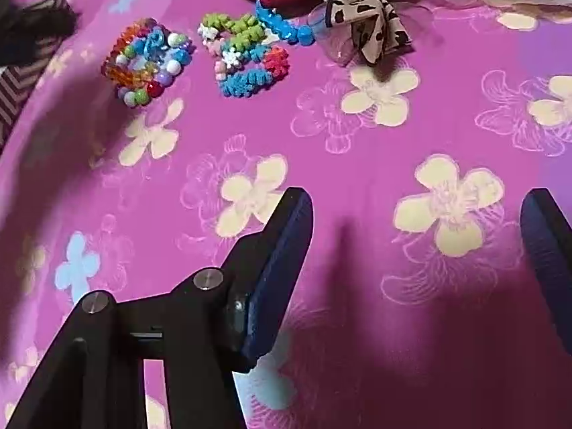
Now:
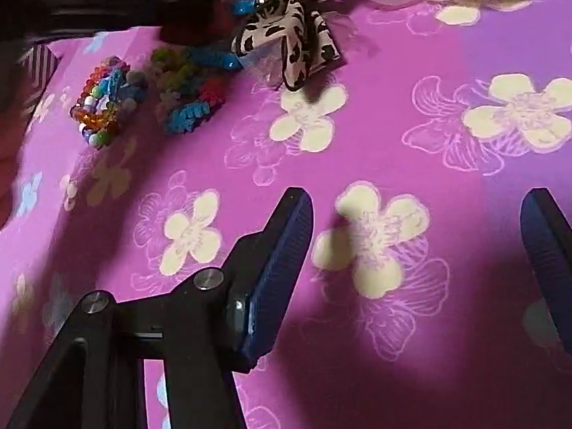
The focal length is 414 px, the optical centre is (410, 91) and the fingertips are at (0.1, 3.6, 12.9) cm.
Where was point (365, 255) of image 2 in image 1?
[447, 217]
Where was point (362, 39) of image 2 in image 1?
[429, 30]
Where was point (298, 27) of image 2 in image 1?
[382, 10]
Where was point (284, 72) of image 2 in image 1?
[361, 49]
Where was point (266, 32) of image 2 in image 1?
[357, 9]
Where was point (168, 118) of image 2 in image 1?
[225, 82]
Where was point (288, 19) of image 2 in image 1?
[374, 1]
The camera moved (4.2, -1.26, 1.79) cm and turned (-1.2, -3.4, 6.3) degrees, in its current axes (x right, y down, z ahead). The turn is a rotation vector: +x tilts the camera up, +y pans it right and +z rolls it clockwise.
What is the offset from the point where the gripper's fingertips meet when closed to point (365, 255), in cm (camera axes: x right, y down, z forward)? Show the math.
In image 1: (447, 217)
Lens distortion: small
Corrected for the turn = (447, 217) rotated by (1.2, 3.4, -6.3) degrees = (485, 202)
Shift in x = 485 - 365 = 120 px
Pixels from centre = 485 - 410 = 75 px
Depth = (focal length * move right - pixels from centre * move ahead) / shift = (414 * 4.2 - 75 * 1.79) / 120 = (1738.8 - 134.25) / 120 = 1604.55 / 120 = 13.4 cm
Right of the camera: about -1.5 cm
Down from the camera: about 5.6 cm
From the fingertips = (right, down, depth) - fingertips = (-1.5, 5.6, 13.4) - (0.1, 3.6, 12.9) = (-1.6, 2.0, 0.5) cm
Between the fingers? no
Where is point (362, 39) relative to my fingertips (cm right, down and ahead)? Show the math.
In image 1: (429, 30)
Lens distortion: small
Corrected for the turn = (429, 30) rotated by (1.2, 3.4, -6.3) degrees = (446, 18)
Shift in x = 446 - 362 = 84 px
Pixels from centre = 446 - 410 = 36 px
Depth = (focal length * move right - pixels from centre * move ahead) / shift = (414 * 4.2 - 36 * 1.79) / 84 = (1738.8 - 64.44) / 84 = 1674.36 / 84 = 19.9 cm
Right of the camera = (x - centre x) * depth / focal length = (362 - 410) * 19.9 / 414 = -2.3 cm
Down from the camera = (y - centre y) * depth / focal length = (39 - 91) * 19.9 / 414 = -2.5 cm
From the fingertips = (right, down, depth) - fingertips = (-2.3, -2.5, 19.9) - (0.1, 3.6, 12.9) = (-2.4, -6.1, 7.0) cm
Between the fingers? no
